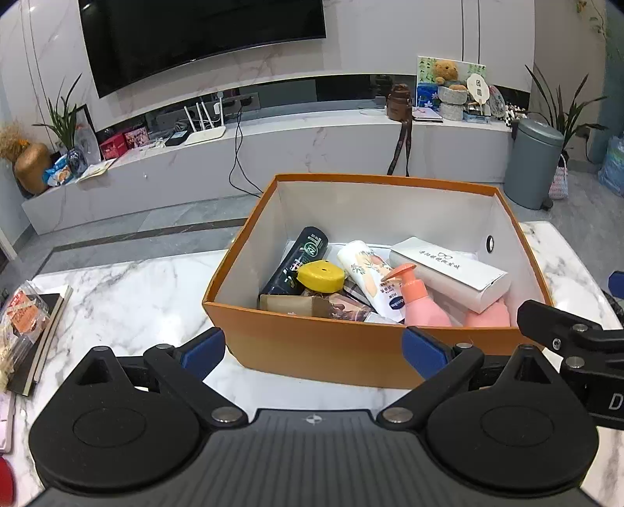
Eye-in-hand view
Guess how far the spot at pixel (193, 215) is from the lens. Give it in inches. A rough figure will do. 50 inches
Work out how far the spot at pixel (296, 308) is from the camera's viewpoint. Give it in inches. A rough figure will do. 10 inches
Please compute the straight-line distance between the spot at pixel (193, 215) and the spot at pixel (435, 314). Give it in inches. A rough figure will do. 49 inches
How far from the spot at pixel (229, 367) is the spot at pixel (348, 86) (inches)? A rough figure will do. 55 inches
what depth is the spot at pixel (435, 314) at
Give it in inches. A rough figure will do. 10 inches
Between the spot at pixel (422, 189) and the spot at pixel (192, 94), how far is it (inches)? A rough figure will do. 54 inches
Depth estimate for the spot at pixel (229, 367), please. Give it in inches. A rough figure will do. 12 inches
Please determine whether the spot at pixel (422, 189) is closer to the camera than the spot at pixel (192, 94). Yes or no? yes
